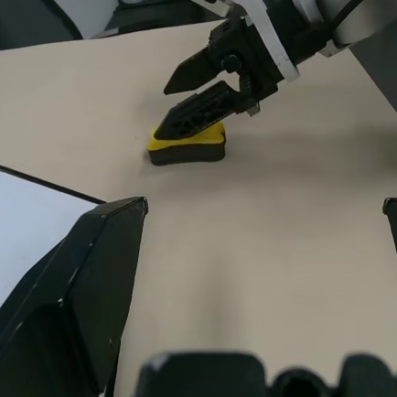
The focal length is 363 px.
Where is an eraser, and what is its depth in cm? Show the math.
Position in the image: (187, 145)
Opposite edges: (149, 157), (225, 140)
Span in pixels = √((225 - 149)² + (157 - 140)²) = 78 px
True span ≈ 7.2 cm
Distance from the camera = focal length · true span / span in pixels = 363 · 7.2 / 78 = 33.5 cm
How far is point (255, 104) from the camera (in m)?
0.291
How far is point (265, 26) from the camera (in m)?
0.252
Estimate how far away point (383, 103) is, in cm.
43.8
